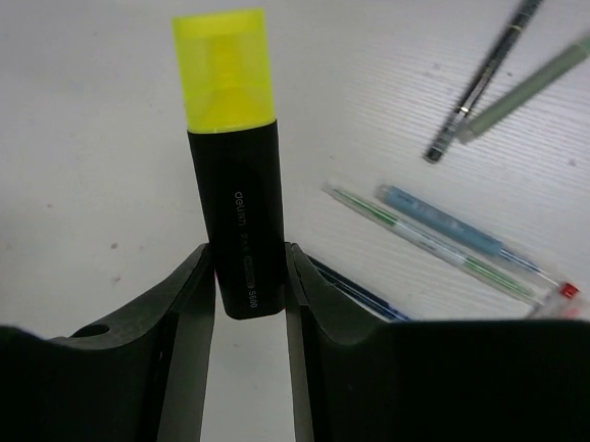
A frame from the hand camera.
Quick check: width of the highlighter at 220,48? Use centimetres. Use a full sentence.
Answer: For the highlighter at 220,48, the width is 2.6 cm.
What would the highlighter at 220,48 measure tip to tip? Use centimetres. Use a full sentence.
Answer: The maximum extent of the highlighter at 220,48 is roughly 9.9 cm.
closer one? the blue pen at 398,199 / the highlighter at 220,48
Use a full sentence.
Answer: In this photo, of the blue pen at 398,199 and the highlighter at 220,48, the one closer to the camera is the highlighter.
